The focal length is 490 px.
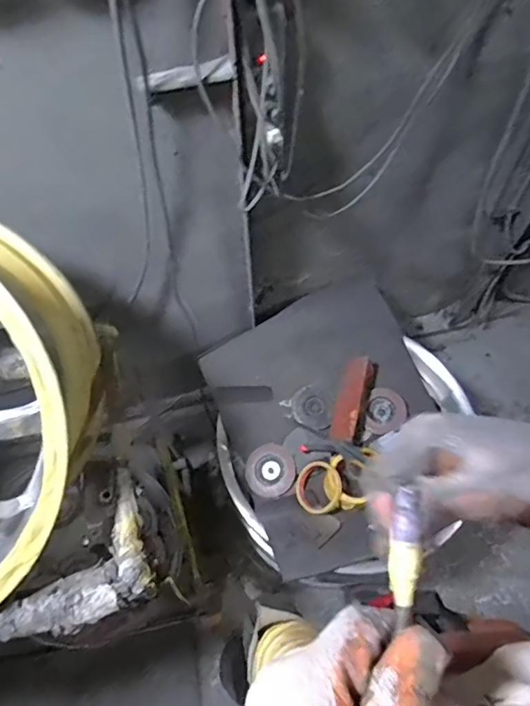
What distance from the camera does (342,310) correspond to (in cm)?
104.4

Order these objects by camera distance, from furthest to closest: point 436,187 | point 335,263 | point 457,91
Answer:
point 335,263, point 436,187, point 457,91

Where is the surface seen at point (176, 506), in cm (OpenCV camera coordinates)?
(-15.2, 26.2, 83.6)

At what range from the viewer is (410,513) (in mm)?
237

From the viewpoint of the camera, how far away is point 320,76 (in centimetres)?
75.9

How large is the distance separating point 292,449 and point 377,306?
1.184 feet

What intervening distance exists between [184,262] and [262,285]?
0.964 ft

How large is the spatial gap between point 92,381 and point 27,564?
0.241m

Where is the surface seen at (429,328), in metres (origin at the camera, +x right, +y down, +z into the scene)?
(0.464, -0.069, 1.380)

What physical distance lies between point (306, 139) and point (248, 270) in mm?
248

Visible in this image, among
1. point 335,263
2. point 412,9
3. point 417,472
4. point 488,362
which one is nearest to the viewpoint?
point 417,472

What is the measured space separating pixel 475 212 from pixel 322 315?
1.214 ft

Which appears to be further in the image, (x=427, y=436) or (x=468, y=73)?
(x=468, y=73)

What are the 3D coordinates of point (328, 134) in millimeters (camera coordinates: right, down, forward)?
(107, -368, 822)

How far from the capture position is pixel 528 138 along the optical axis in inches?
33.37

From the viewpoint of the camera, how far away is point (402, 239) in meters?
1.047

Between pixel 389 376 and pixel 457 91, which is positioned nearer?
pixel 457 91

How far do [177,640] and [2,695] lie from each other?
1.277ft

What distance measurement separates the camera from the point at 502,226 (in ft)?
3.395

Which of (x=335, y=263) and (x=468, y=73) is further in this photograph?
(x=335, y=263)

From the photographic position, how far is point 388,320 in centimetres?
100.6

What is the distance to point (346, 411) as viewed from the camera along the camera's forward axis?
2.864 feet

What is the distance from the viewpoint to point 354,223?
3.289 feet
